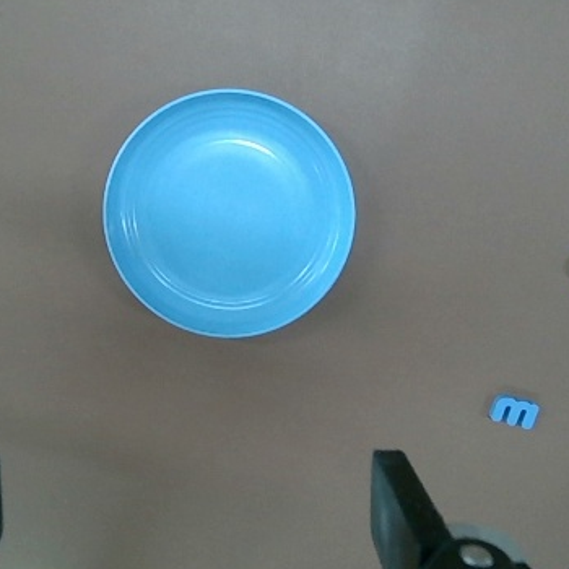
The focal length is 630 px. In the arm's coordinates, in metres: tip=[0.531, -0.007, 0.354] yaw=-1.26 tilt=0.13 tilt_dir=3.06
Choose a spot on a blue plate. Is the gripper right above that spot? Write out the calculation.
Blue plate: pixel (230, 213)
Going straight down, the gripper lands at: (237, 211)
Error right in the picture ≈ -0.006 m
Error up in the picture ≈ -0.001 m
Picture right, in the arm's axes = (cos(yaw), sin(yaw)) = (cos(-1.26), sin(-1.26)) = (0.306, -0.952)
Picture up, in the arm's axes = (-sin(yaw), cos(yaw)) = (0.952, 0.306)
Move = error right × picture right + error up × picture up = -0.006 × (0.306, -0.952) + (-0.001) × (0.952, 0.306) = (-0.003, 0.005) m
Target = tip + move = (0.531, -0.007) + (-0.003, 0.005) = (0.528, -0.002) m
Length of the move = √((-0.003)² + 0.005²) = 0.006 m
Lined up (within 0.02 m)? 0.006 < 0.02, so yes
